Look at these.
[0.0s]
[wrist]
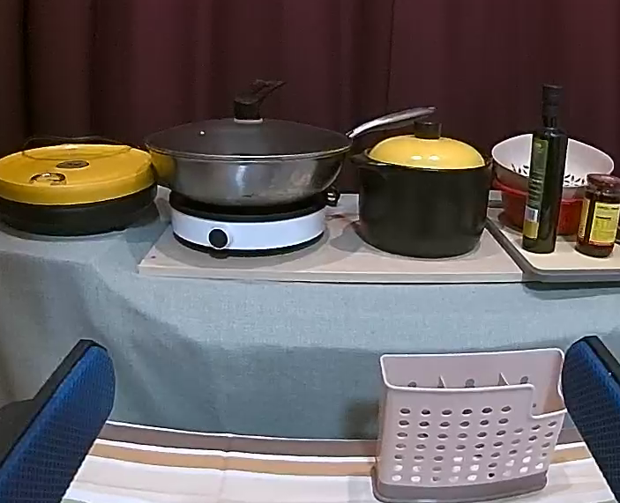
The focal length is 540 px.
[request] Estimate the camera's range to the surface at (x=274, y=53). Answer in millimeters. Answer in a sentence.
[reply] The surface at (x=274, y=53) lies at roughly 1129 millimetres from the camera.
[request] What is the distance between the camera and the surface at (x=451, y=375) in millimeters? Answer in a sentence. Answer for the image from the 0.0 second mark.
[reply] Looking through the camera, the surface at (x=451, y=375) is about 532 millimetres away.
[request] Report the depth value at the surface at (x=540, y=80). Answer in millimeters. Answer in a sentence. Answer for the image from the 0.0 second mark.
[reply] The distance between the lens and the surface at (x=540, y=80) is 1106 millimetres.
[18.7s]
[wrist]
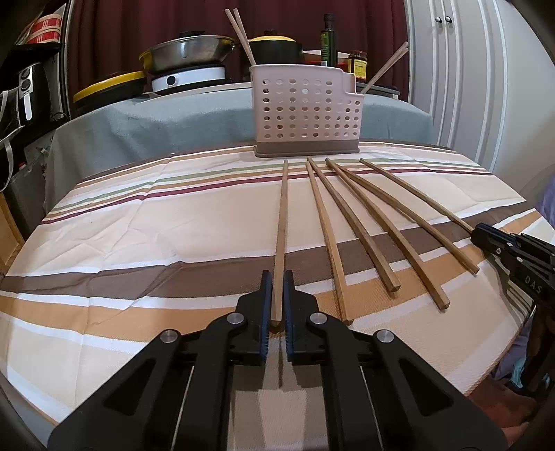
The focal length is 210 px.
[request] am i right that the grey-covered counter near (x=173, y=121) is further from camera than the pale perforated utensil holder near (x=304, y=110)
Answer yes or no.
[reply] Yes.
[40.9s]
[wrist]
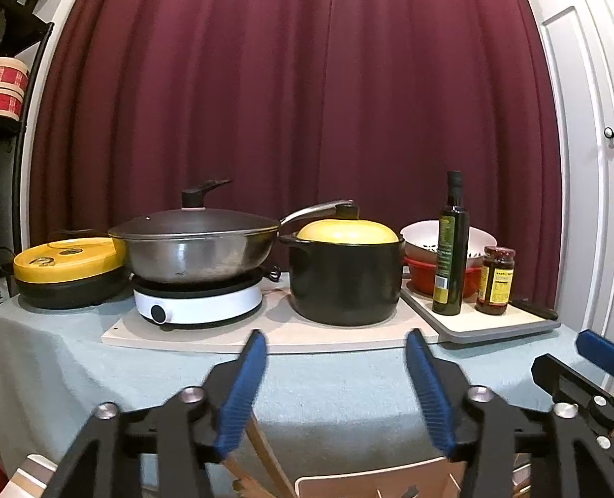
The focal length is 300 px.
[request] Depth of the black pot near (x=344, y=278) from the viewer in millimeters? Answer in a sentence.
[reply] Relative to the camera, the black pot near (x=344, y=278) sits at a depth of 505 millimetres.
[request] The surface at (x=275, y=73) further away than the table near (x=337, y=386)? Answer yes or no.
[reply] Yes.
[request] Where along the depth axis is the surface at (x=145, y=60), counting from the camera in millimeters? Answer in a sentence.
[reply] In this image, the depth of the surface at (x=145, y=60) is roughly 725 millimetres.
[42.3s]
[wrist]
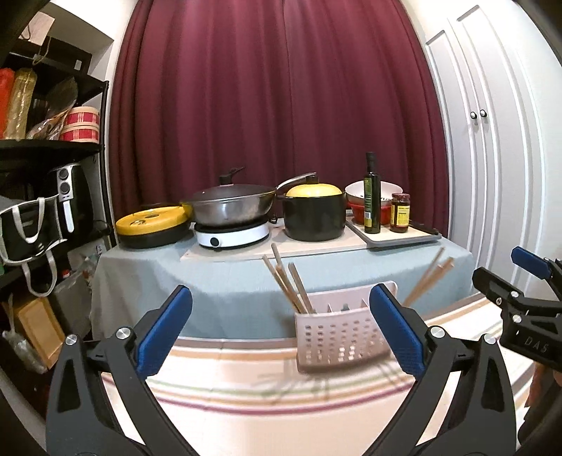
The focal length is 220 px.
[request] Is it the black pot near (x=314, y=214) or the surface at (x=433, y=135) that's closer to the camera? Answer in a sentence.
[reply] Of the black pot near (x=314, y=214) and the surface at (x=433, y=135), the shallower in depth is the black pot near (x=314, y=214).
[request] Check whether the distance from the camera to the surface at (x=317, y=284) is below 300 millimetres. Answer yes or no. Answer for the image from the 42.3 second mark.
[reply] No.
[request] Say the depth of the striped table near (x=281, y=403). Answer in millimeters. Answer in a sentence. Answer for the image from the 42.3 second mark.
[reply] The z-distance from the camera to the striped table near (x=281, y=403) is 269 millimetres.
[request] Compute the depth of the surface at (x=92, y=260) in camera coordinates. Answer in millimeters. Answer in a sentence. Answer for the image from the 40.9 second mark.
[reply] The camera is separated from the surface at (x=92, y=260) by 470 millimetres.
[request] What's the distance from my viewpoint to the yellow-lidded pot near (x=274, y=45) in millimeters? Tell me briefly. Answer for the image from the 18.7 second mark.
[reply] The depth of the yellow-lidded pot near (x=274, y=45) is 496 millimetres.
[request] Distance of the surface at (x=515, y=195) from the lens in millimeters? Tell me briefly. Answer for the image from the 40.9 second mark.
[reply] The camera depth at the surface at (x=515, y=195) is 775 millimetres.
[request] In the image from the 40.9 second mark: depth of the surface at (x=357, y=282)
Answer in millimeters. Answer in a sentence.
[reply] The range from the camera to the surface at (x=357, y=282) is 507 millimetres.
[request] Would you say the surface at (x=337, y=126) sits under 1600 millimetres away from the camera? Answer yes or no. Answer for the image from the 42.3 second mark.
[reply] Yes.
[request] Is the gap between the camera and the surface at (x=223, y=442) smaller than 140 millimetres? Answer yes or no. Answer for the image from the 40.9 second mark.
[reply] Yes.
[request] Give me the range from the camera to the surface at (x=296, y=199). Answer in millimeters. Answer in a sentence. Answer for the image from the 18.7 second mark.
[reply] The range from the camera to the surface at (x=296, y=199) is 220 millimetres.
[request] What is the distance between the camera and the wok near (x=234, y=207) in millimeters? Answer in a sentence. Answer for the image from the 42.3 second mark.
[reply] From the lens, the wok near (x=234, y=207) is about 612 millimetres away.
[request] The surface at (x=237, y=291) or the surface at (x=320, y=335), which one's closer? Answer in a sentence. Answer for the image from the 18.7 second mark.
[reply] Of the surface at (x=320, y=335) and the surface at (x=237, y=291), the lower depth value goes to the surface at (x=320, y=335).
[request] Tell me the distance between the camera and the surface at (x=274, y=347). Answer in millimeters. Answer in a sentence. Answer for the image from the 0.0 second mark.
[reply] Measured from the camera, the surface at (x=274, y=347) is 717 millimetres away.
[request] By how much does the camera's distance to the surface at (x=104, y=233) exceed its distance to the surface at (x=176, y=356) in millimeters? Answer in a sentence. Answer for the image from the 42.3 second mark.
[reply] The distance from the camera to the surface at (x=104, y=233) exceeds that to the surface at (x=176, y=356) by 386 millimetres.
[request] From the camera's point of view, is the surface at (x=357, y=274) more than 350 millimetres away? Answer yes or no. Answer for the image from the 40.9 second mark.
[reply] Yes.
